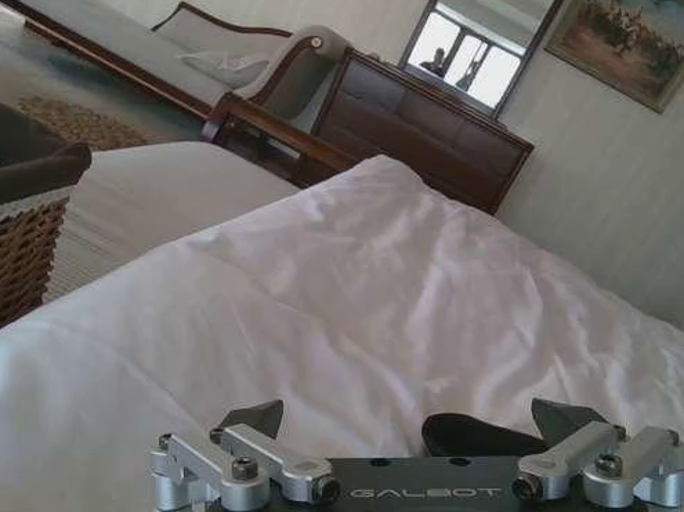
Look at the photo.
| depth order the spot at pixel (263,71) vs the spot at pixel (21,169) - farther | spot at pixel (263,71) |
| the spot at pixel (567,254) camera range (metres) | 3.4 |
| more distant of the spot at pixel (190,308) / the spot at pixel (335,122) | spot at pixel (335,122) |
| measured depth of the spot at pixel (502,158) (metres) | 2.9 |
| the spot at pixel (335,122) ↔ the spot at pixel (605,115) distance (metres) | 1.6 |
| real distance the spot at pixel (567,254) to the spot at pixel (263,71) (metres) | 2.1 |
